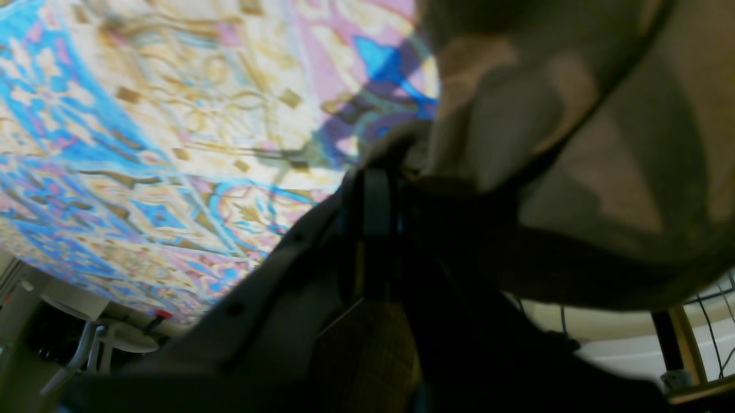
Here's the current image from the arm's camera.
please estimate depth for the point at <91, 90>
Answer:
14 centimeters
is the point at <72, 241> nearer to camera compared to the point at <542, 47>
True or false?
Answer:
False
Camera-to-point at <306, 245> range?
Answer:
8 centimeters
